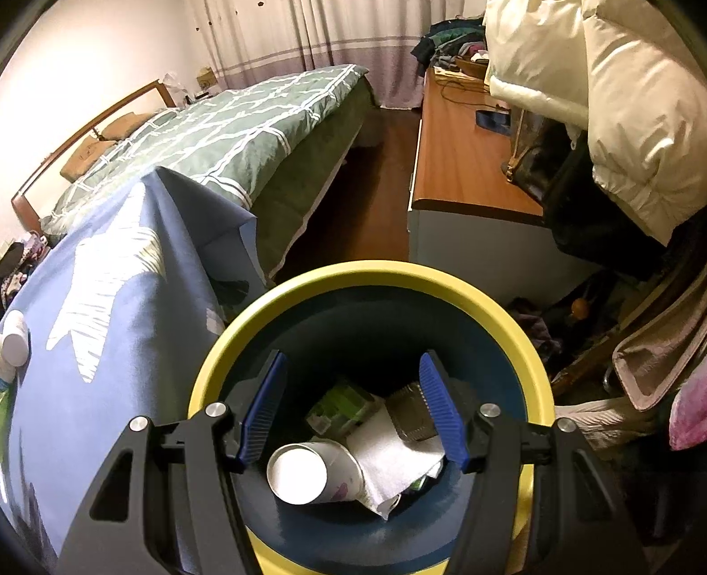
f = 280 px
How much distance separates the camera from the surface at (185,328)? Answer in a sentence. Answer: The range from the camera to the surface at (185,328) is 8.1in.
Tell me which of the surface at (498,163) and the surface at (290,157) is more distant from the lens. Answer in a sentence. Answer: Of the surface at (498,163) and the surface at (290,157), the camera is farther from the surface at (290,157).
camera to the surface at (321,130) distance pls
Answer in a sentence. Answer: The distance from the camera to the surface at (321,130) is 41.4in.
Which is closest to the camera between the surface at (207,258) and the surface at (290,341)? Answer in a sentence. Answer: The surface at (207,258) and the surface at (290,341) differ in depth, and the closer of them is the surface at (290,341).
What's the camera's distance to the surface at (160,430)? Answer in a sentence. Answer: The range from the camera to the surface at (160,430) is 2.5in.
